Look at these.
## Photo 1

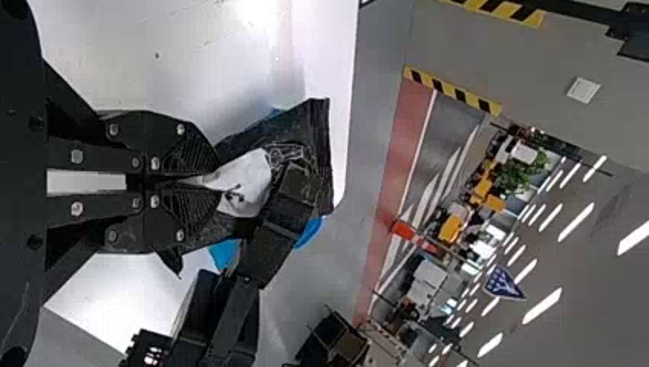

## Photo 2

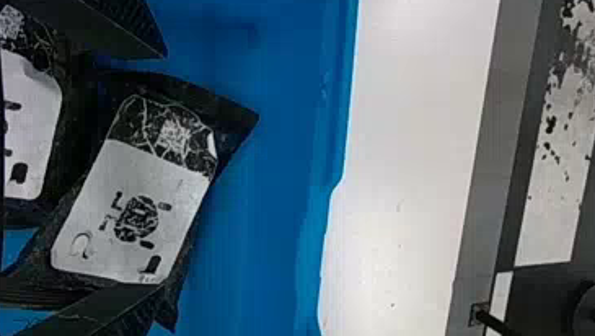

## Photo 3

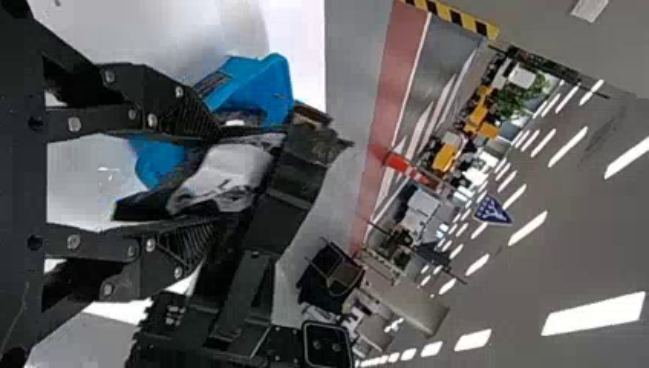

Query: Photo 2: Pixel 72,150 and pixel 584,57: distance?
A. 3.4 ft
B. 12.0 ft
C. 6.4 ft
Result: C
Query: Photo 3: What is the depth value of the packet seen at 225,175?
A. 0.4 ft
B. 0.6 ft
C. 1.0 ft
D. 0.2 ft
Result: B
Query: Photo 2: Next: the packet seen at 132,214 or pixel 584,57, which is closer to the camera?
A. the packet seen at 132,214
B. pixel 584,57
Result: A
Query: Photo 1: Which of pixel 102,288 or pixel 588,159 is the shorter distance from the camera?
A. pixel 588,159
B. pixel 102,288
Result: B
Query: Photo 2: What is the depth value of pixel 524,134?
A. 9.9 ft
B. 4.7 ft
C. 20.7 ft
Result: B
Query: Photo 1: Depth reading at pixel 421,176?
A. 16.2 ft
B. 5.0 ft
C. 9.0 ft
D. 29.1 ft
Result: A
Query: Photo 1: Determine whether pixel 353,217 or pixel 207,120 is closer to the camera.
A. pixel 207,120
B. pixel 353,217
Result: A
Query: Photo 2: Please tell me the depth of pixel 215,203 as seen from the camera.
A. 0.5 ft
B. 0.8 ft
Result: B
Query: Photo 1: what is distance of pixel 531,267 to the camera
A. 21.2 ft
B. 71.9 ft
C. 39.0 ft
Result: A
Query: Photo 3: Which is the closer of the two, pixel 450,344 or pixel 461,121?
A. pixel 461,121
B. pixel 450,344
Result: B
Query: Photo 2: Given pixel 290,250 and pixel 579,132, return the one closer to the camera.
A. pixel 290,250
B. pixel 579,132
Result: A
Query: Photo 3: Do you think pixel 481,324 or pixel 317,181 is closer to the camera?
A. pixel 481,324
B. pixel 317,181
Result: B
